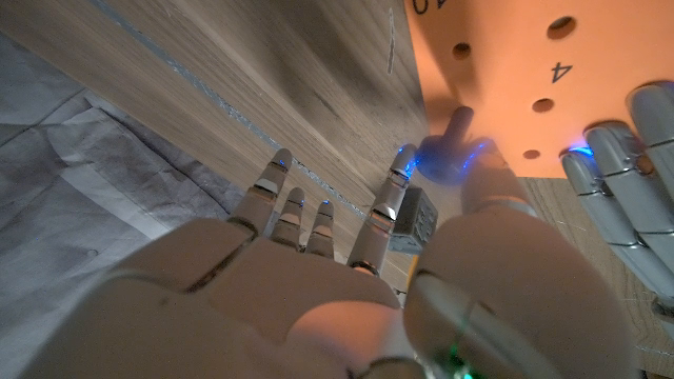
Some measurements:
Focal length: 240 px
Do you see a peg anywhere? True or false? true
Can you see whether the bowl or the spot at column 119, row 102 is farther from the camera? not visible
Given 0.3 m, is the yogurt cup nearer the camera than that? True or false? not in this picture
